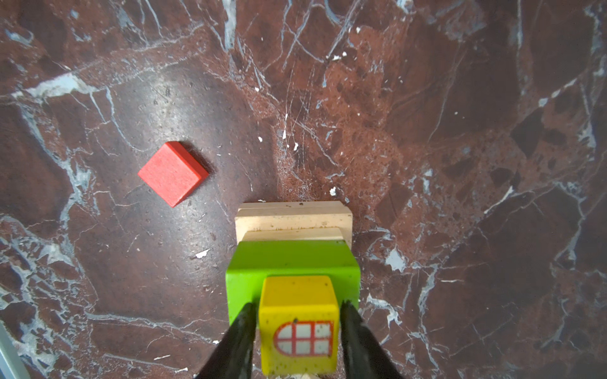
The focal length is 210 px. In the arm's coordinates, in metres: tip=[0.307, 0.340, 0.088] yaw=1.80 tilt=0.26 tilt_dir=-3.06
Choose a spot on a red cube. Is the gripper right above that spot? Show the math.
Red cube: at (171, 172)
Where the gripper would land: (293, 313)
Offset right in the picture ≈ -0.077 m
Offset up in the picture ≈ 0.051 m
Picture right, in the arm's axes = (cos(yaw), sin(yaw)) = (cos(1.80), sin(1.80)) = (-0.227, 0.974)
Picture up, in the arm's axes = (-sin(yaw), cos(yaw)) = (-0.974, -0.227)
Move = offset right × picture right + offset up × picture up = -0.077 × (-0.227, 0.974) + 0.051 × (-0.974, -0.227) = (-0.032, -0.087) m
Goal = tip + move = (0.307, 0.340) + (-0.032, -0.087) = (0.275, 0.253) m
Distance to move = √((-0.032)² + (-0.087)²) = 0.093 m
Lined up (within 0.02 m)? 0.093 ≥ 0.02, so no
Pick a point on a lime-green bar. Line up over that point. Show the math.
Lime-green bar: at (262, 259)
Where the gripper would land: (293, 313)
Offset right in the picture ≈ -0.015 m
Offset up in the picture ≈ 0.017 m
Picture right, in the arm's axes = (cos(yaw), sin(yaw)) = (cos(1.80), sin(1.80)) = (-0.227, 0.974)
Picture up, in the arm's axes = (-sin(yaw), cos(yaw)) = (-0.974, -0.227)
Move = offset right × picture right + offset up × picture up = -0.015 × (-0.227, 0.974) + 0.017 × (-0.974, -0.227) = (-0.013, -0.018) m
Goal = tip + move = (0.307, 0.340) + (-0.013, -0.018) = (0.294, 0.322) m
Distance to move = √((-0.013)² + (-0.018)²) = 0.022 m
Lined up before the move (within 0.02 m)? 0.022 ≥ 0.02, so no
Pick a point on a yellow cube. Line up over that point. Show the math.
Yellow cube: at (298, 304)
Where the gripper would land: (293, 313)
Offset right in the picture ≈ 0.001 m
Offset up in the picture ≈ 0.015 m
Picture right, in the arm's axes = (cos(yaw), sin(yaw)) = (cos(1.80), sin(1.80)) = (-0.227, 0.974)
Picture up, in the arm's axes = (-sin(yaw), cos(yaw)) = (-0.974, -0.227)
Move = offset right × picture right + offset up × picture up = 0.001 × (-0.227, 0.974) + 0.015 × (-0.974, -0.227) = (-0.015, -0.002) m
Goal = tip + move = (0.307, 0.340) + (-0.015, -0.002) = (0.292, 0.338) m
Distance to move = √((-0.015)² + (-0.002)²) = 0.015 m
Lined up before the move (within 0.02 m)? 0.015 < 0.02, so yes
